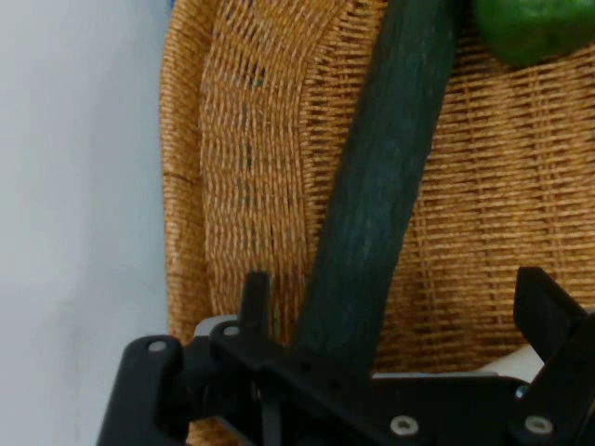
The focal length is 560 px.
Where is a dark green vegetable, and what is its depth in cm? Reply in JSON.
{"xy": [389, 139], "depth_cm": 25.1}
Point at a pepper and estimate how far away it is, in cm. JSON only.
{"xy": [523, 32], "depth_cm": 23.8}
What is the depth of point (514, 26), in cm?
23.5
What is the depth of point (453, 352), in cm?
26.9
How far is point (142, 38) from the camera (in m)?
0.438
